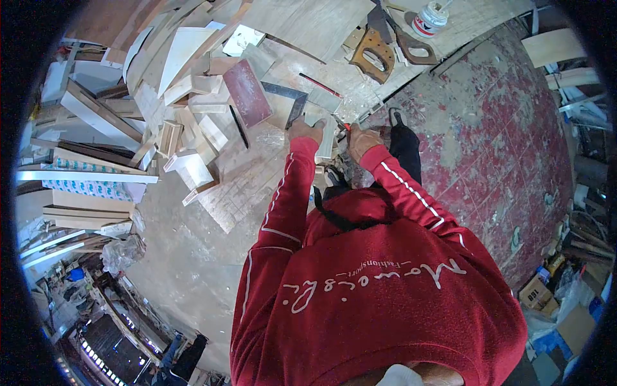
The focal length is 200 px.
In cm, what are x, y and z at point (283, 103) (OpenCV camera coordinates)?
(-9.7, -26.2, 48.6)

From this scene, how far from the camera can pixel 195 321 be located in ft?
6.71

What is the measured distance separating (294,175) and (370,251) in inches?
8.36

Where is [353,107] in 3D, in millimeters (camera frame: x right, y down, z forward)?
(94, -250, 493)

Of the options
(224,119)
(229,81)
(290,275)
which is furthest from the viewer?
(224,119)

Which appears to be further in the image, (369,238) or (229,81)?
(229,81)

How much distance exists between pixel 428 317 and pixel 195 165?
70.9 cm

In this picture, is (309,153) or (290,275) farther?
(309,153)

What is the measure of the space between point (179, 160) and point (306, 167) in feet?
1.65

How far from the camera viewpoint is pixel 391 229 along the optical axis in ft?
1.03

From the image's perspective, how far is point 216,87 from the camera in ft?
1.61

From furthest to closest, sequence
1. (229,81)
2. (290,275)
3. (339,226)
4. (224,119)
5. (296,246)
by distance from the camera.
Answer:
(224,119) → (229,81) → (339,226) → (296,246) → (290,275)

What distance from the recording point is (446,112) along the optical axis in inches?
38.22

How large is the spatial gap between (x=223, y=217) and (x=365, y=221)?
490 mm

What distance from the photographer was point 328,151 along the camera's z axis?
0.50m

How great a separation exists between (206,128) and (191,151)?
0.10 m

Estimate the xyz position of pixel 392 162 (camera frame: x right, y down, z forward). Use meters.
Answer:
(0.154, -0.078, 0.391)

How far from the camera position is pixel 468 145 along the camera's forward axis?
1.02 metres

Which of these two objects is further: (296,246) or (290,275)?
(296,246)

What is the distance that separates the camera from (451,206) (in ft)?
3.75

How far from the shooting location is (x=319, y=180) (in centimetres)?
126.6

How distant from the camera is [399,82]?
0.45 meters

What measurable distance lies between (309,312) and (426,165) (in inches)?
46.60
